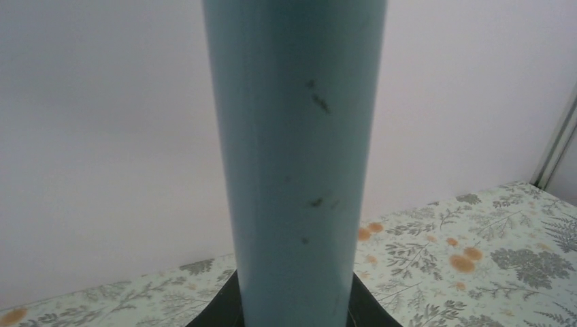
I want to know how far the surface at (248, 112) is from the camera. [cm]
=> Close to 4.3 cm.
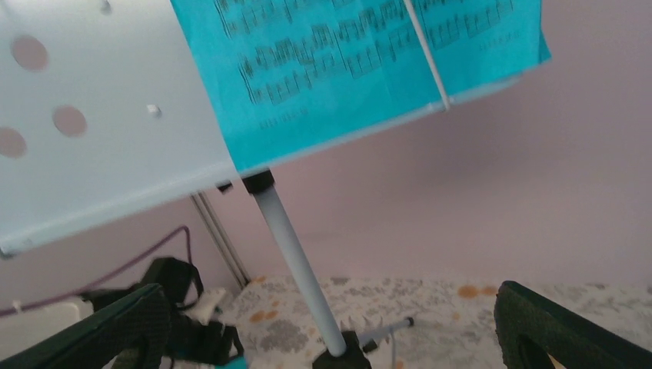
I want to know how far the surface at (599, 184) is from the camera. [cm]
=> Close to 50.2 cm.
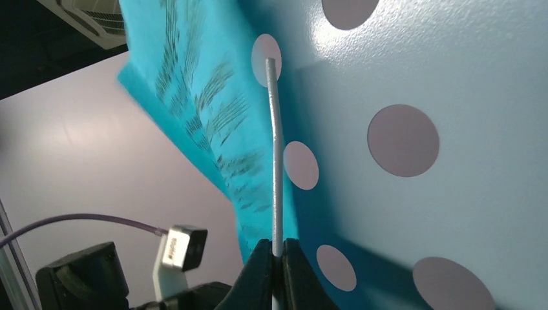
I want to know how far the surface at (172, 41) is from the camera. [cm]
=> Close to 11.4 cm.
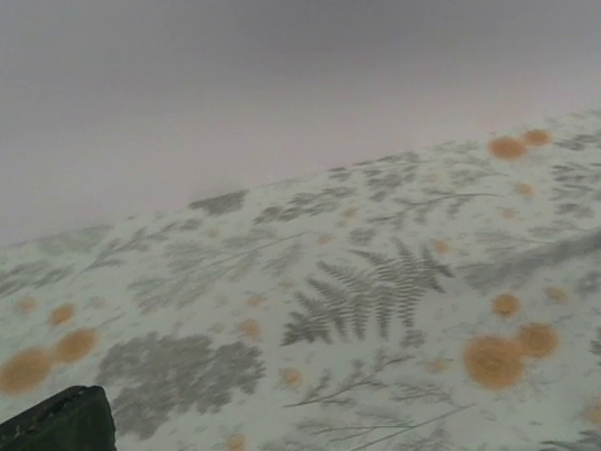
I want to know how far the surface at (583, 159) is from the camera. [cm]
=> Close to 56.0 cm.
